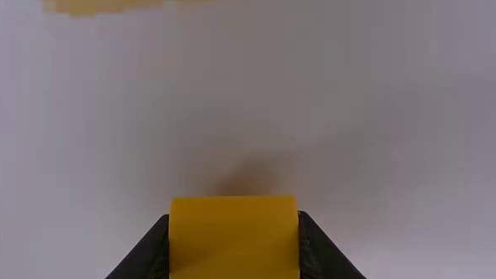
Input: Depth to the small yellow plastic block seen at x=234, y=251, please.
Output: About 8 centimeters.
